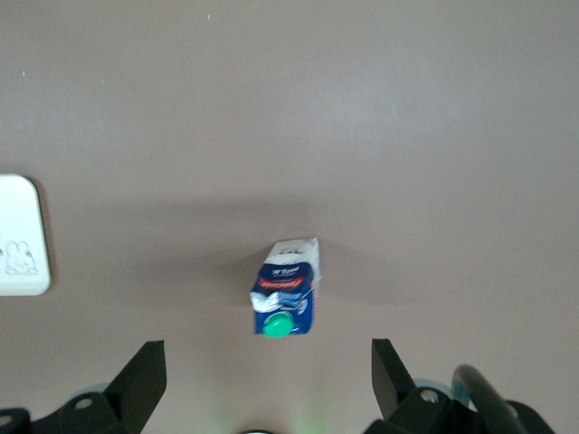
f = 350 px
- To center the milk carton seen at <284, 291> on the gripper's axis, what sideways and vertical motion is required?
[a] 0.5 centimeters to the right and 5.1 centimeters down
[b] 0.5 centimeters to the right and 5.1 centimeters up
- a
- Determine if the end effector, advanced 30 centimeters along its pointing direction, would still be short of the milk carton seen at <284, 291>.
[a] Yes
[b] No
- b
